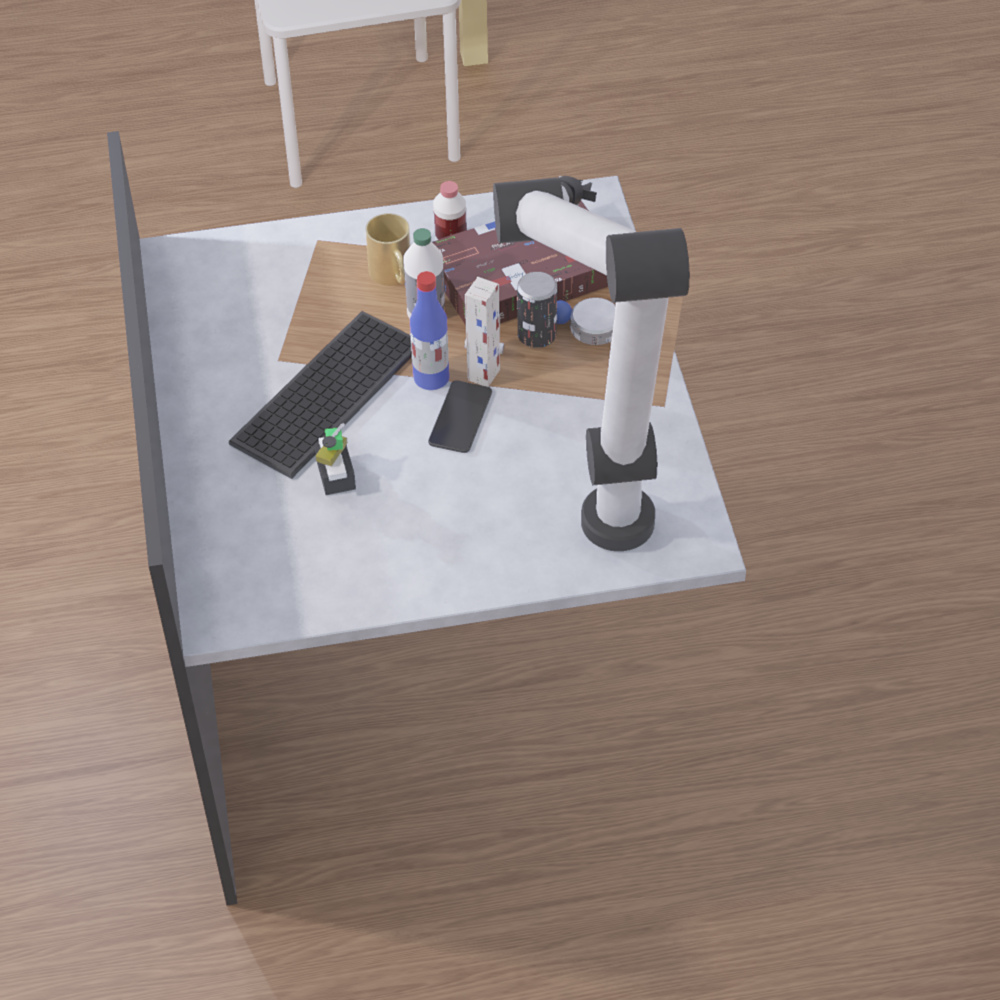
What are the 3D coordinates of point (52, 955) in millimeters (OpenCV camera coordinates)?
(-779, 793, 3640)

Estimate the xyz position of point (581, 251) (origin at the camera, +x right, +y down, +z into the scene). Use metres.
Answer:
(0.110, -0.335, 2.818)

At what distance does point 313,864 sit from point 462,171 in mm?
1864

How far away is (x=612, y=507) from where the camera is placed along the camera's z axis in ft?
10.507

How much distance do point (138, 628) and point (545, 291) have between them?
3.854 ft

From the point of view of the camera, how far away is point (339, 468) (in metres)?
3.286

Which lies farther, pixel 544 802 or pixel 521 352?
pixel 544 802

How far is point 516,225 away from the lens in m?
3.028

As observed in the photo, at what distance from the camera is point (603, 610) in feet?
13.456

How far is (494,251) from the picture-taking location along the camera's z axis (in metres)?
3.600

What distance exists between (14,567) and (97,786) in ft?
1.841

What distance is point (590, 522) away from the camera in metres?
3.242

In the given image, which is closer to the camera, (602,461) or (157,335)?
(602,461)

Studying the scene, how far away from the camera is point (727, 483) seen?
14.122ft

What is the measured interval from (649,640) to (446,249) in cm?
91.9

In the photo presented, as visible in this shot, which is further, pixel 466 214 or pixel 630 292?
pixel 466 214

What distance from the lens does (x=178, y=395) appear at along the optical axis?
136.56 inches
